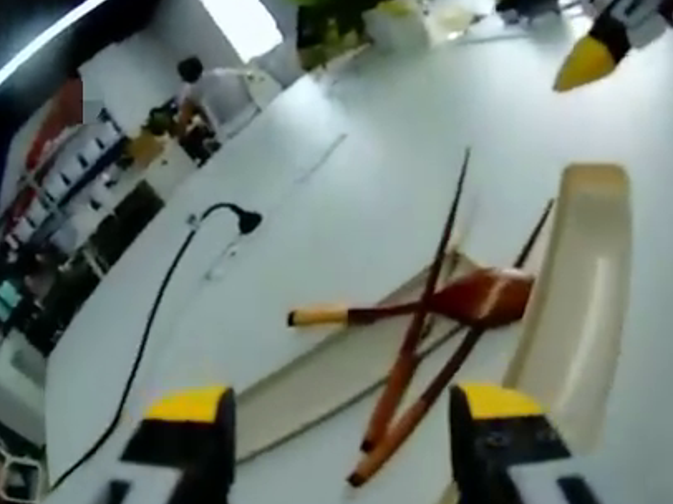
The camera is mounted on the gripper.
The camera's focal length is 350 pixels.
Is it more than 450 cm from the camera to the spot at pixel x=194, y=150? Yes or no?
No
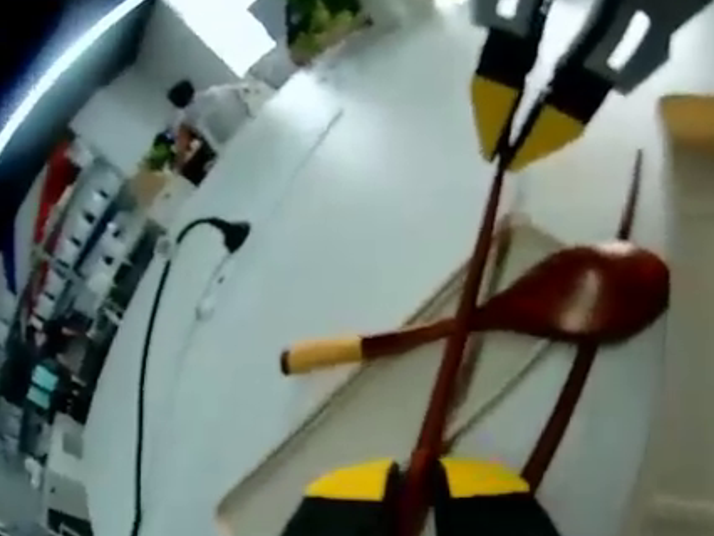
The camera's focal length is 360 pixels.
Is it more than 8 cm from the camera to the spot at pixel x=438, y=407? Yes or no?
Yes
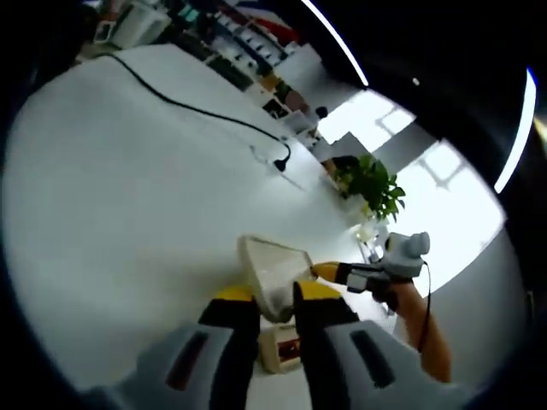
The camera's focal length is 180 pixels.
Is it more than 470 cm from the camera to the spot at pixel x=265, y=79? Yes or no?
No
